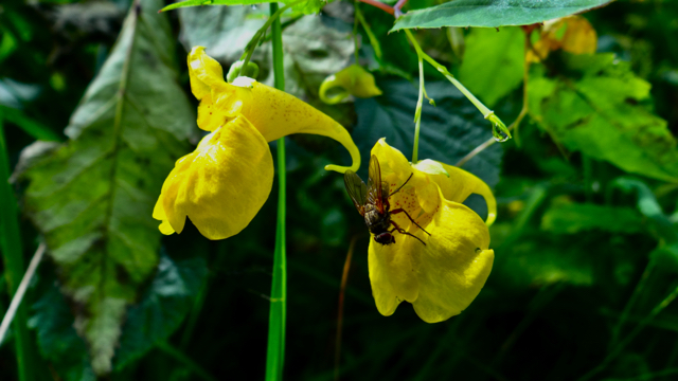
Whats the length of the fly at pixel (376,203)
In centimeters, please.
1.5

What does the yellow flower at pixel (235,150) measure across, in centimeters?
2.4

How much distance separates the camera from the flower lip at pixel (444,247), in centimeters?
8.5

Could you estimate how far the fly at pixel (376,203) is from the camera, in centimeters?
9.8

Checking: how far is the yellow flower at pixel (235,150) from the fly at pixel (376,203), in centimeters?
2.4

